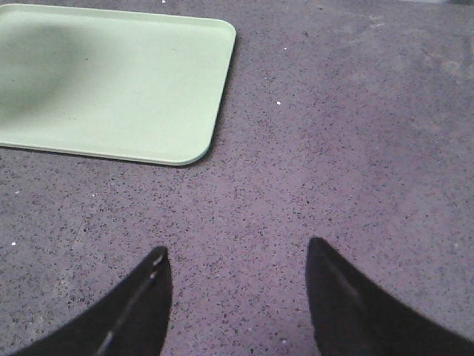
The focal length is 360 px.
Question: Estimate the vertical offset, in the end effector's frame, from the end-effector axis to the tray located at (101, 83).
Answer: 0.9 centimeters up

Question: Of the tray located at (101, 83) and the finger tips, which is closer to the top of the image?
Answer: the tray located at (101, 83)

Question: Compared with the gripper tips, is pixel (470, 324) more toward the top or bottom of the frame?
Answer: bottom

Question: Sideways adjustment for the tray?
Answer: 17.6 centimeters to the left

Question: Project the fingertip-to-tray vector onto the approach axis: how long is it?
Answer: 37.7 centimeters

